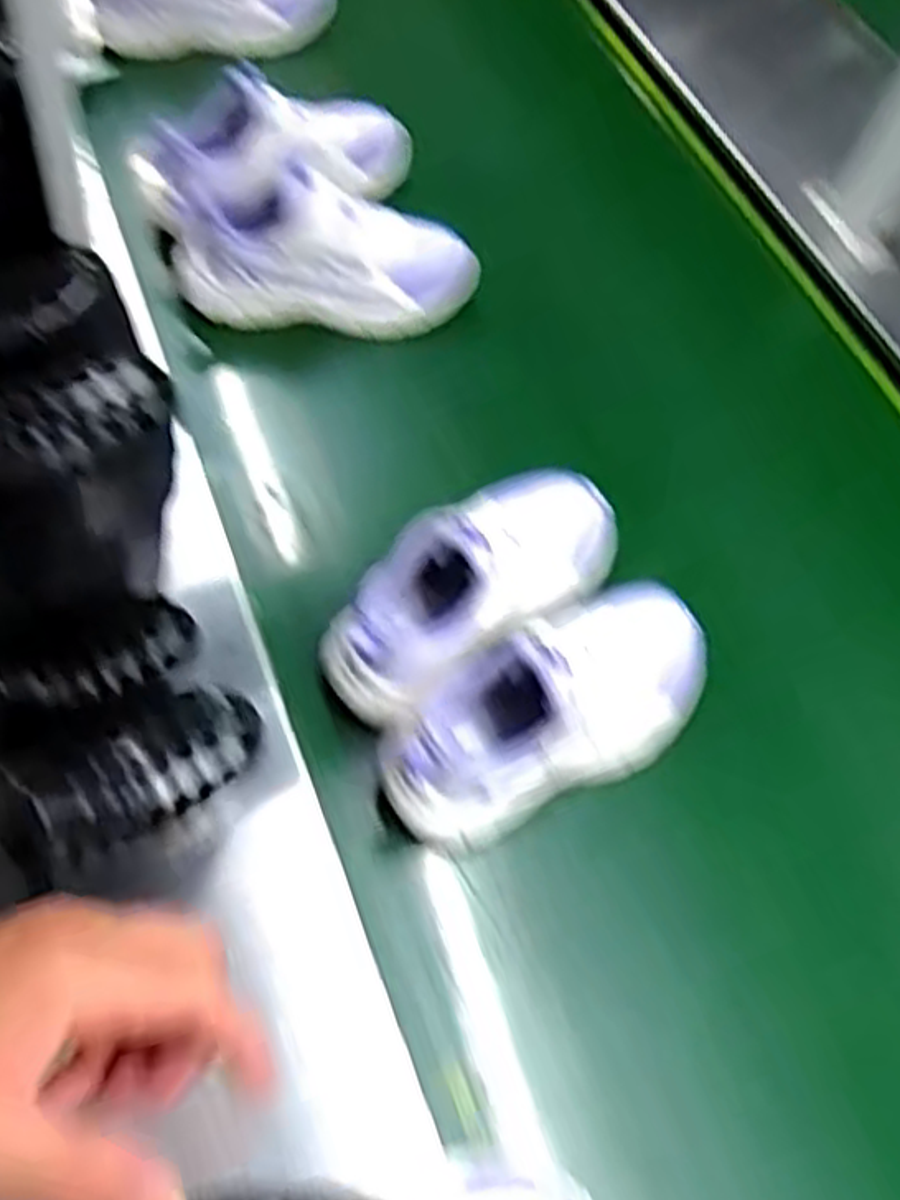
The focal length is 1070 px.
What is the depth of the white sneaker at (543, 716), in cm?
65.2
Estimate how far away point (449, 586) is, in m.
0.648
